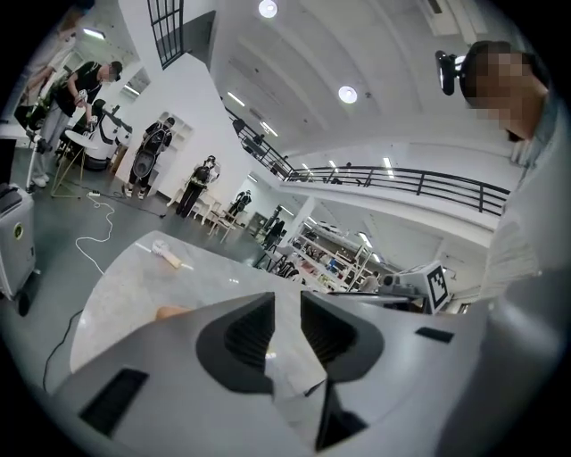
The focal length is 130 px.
Report the point-to-point distance between the spot at pixel (213, 219) and the spot at pixel (293, 207). I need it in meters.
=> 3.26 m
Report the point-to-point distance between the spot at pixel (227, 188) and the spot at pixel (306, 188). I need it in meters.
=> 2.55 m
Report the point-to-point distance between the spot at pixel (350, 162) and the spot at pixel (346, 112). I need it in meters.
=> 1.96 m
I'm checking: the spot at pixel (293, 207) further than 3 m from the camera?
=> Yes
What's the distance from my viewpoint to the spot at pixel (174, 193)? I need it in meters.
=> 2.75 m
Which is nearest the camera out of the spot at pixel (227, 188) and the spot at pixel (306, 188)?
=> The spot at pixel (227, 188)
farther from camera: the spot at pixel (350, 162) or the spot at pixel (346, 112)?
=> The spot at pixel (350, 162)
At what distance from the camera does the spot at pixel (213, 219) appear? I need it in meters.
=> 3.48 m
